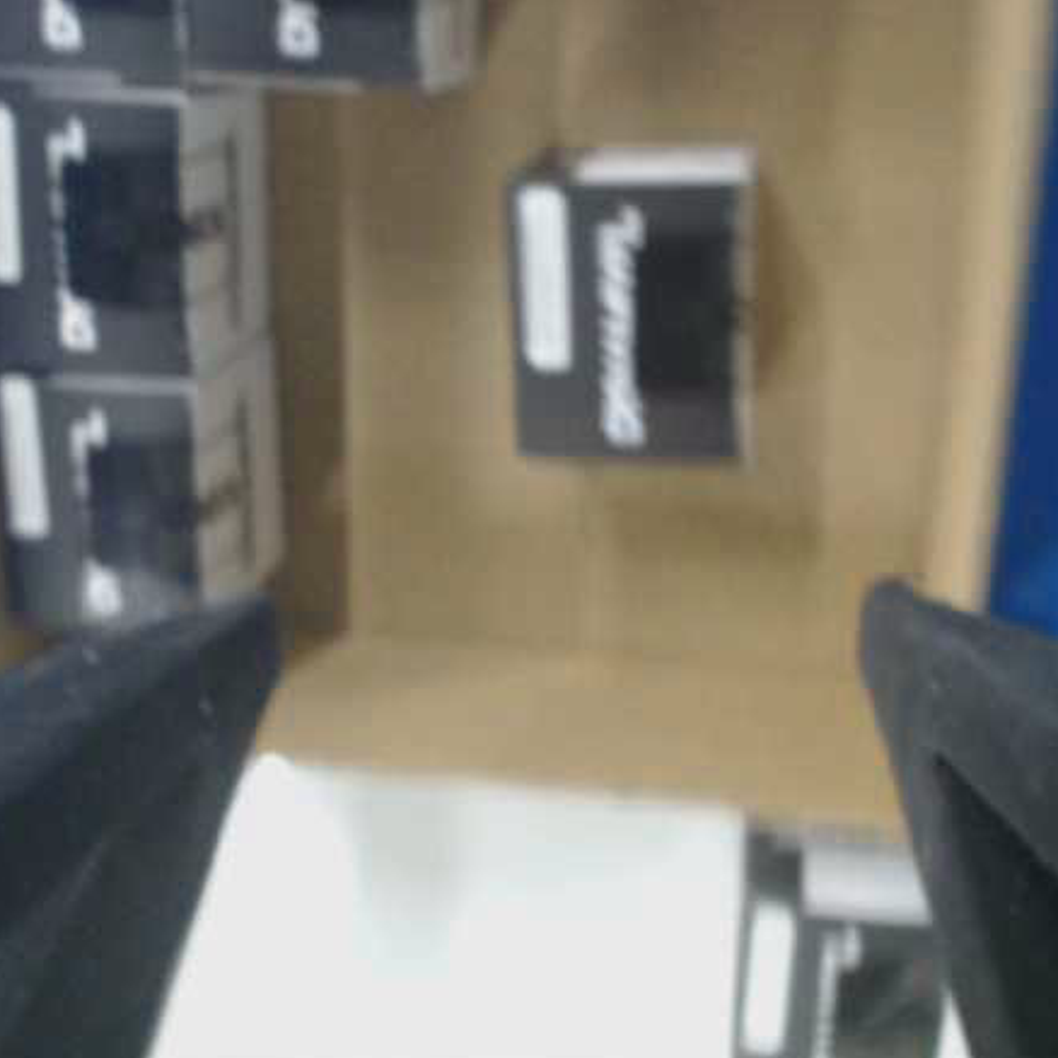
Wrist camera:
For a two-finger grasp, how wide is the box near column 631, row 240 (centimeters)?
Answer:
4.7 cm.
